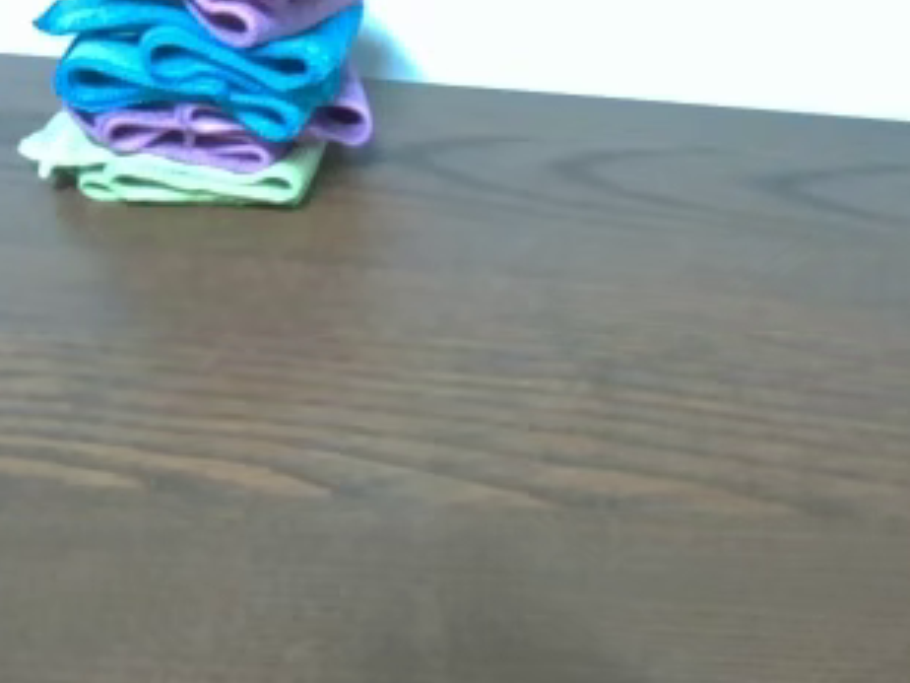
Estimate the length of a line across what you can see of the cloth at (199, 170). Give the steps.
True span ≈ 13.8 cm
Edges: (18, 149), (309, 183)
Apparent span = √((309 - 18)² + (183 - 149)²) = 293 px
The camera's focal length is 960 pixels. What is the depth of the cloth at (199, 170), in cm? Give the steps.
Distance from the camera = focal length × true span / apparent span = 960 × 13.8 / 293 = 45.2 cm
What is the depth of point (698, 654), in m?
0.285
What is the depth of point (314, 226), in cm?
44.6
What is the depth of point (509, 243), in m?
0.447
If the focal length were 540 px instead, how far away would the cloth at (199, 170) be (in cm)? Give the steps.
Distance from the camera = focal length × true span / apparent span = 540 × 13.8 / 293 = 25.4 cm
